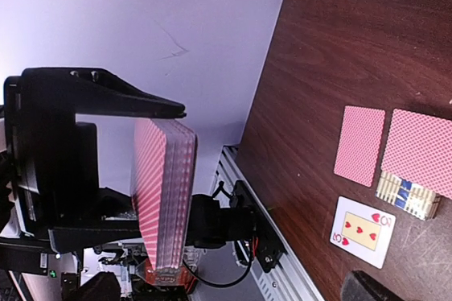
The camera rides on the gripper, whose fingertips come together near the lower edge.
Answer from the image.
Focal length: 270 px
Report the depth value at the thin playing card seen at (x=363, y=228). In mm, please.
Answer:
280
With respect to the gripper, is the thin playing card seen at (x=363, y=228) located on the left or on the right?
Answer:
right
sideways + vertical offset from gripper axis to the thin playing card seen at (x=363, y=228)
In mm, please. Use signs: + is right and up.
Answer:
156, -112
